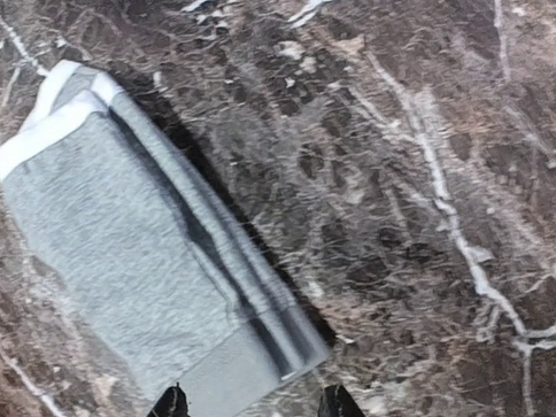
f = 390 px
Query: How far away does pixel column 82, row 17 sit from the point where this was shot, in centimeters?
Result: 24.2 centimeters
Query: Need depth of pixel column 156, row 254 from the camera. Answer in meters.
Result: 0.182 meters
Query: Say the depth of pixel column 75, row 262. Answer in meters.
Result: 0.180 meters
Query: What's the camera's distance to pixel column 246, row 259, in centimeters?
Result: 18.5 centimeters
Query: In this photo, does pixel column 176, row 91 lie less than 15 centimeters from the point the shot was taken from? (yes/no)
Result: no
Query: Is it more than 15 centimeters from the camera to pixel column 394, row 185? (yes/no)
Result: yes
